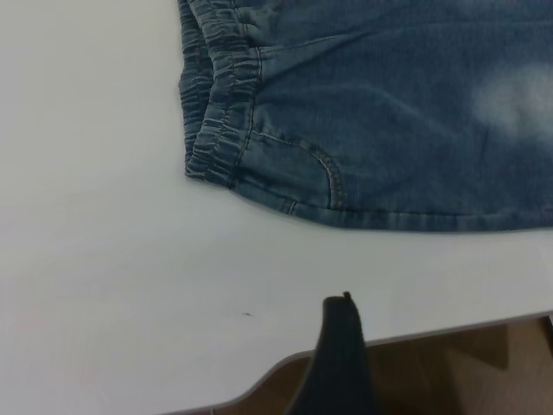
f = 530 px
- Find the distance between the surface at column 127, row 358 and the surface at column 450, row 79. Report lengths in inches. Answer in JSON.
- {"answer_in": 14.1}
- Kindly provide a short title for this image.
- Denim garment on a white table
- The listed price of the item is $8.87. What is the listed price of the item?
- The listed price of the item is $8.87.
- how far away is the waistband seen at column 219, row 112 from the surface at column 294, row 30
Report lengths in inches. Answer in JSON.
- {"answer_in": 4.1}
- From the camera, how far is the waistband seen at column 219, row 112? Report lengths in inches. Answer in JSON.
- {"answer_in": 17.8}
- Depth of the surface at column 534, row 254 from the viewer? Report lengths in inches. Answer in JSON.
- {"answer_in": 17.1}
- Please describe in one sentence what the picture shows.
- A blue denim garment with an elasticated waistband lies on a white surface, with a dark gripper finger visible at the lower edge.
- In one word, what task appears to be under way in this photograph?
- Folding
